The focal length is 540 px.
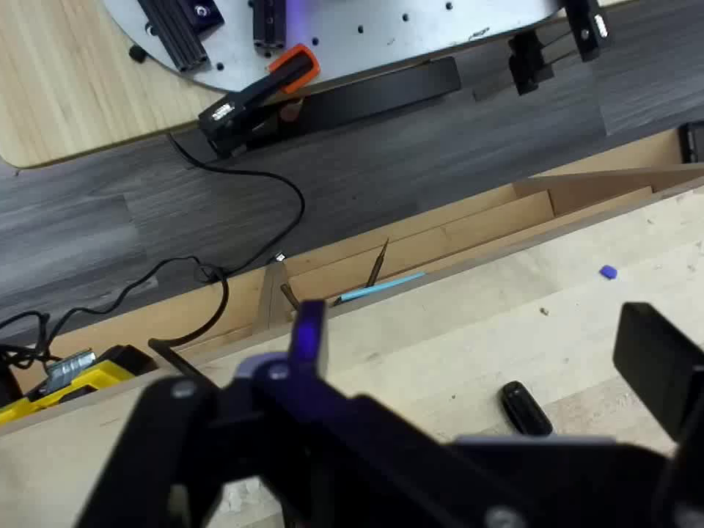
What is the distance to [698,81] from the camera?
144.9 centimetres

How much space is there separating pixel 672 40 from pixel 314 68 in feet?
4.595

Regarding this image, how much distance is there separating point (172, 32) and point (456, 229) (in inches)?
34.15

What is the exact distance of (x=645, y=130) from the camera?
4.749 ft

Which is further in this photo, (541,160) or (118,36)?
(541,160)

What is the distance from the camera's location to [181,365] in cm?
41.2

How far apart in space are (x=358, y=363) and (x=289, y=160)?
0.960 m

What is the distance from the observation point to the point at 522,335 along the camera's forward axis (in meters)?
0.448

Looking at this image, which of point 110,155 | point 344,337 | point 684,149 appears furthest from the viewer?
point 684,149

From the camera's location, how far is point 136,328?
1212 millimetres

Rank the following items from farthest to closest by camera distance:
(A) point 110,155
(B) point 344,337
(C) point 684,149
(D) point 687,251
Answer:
(C) point 684,149 > (A) point 110,155 > (D) point 687,251 > (B) point 344,337

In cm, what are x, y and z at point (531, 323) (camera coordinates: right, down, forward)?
(15.1, 5.1, 44.8)

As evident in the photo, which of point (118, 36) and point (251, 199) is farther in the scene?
point (251, 199)

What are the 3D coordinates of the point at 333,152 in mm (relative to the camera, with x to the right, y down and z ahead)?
(-46, -276, 1332)

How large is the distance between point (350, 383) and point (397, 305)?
0.073 meters

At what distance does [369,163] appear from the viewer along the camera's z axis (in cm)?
135.1

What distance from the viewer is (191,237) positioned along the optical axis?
1.325 meters

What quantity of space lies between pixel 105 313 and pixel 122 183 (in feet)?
1.031

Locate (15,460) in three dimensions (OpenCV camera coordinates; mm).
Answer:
(-252, 148, 413)

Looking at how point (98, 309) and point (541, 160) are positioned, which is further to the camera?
point (541, 160)

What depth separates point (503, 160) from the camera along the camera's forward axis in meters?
1.402

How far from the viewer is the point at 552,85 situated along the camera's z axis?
139.2cm

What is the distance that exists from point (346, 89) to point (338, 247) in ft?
1.211
